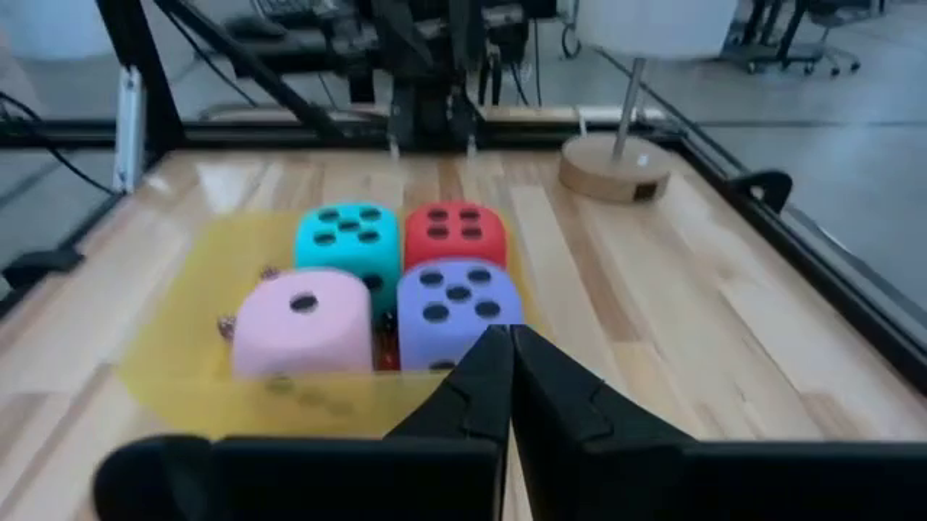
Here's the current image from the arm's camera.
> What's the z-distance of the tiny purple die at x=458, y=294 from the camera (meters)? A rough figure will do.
Somewhere near 0.31 m.
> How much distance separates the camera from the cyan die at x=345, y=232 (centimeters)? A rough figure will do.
Roughly 36 cm from the viewpoint.
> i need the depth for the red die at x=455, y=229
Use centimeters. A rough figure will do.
37 cm.
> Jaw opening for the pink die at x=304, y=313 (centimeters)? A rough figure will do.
Probably around 8 cm.
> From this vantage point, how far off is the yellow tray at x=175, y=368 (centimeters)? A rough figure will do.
32 cm from the camera.
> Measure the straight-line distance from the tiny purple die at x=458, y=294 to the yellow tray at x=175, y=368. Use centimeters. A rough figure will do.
Around 20 cm, point to point.
